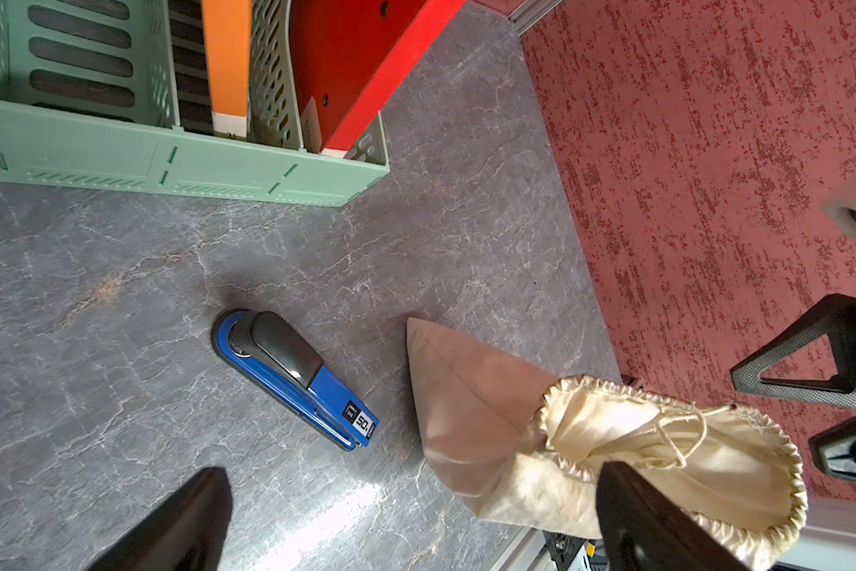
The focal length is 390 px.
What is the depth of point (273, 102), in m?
0.32
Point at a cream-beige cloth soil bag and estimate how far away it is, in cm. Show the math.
Location: (735, 463)
Edges: (576, 535), (616, 384)
Span in the image = sqrt((616 - 576)^2 + (535 - 384)^2) = 156 px
Real span ≈ 8.8 cm
Distance from the camera = focal length * real span / span in the image = 390 * 8.8 / 156 = 22.0 cm
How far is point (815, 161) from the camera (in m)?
0.55
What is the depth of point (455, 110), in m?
0.58
